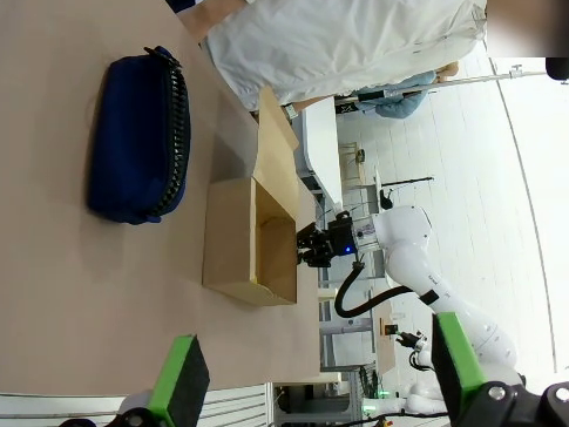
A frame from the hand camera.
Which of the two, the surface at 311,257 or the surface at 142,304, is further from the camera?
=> surface at 311,257
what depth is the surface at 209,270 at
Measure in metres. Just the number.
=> 0.678
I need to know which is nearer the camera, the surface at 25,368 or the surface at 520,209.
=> surface at 25,368
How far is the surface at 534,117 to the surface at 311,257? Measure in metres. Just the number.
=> 4.209
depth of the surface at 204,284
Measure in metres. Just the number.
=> 0.677
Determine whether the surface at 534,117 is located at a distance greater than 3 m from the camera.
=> Yep
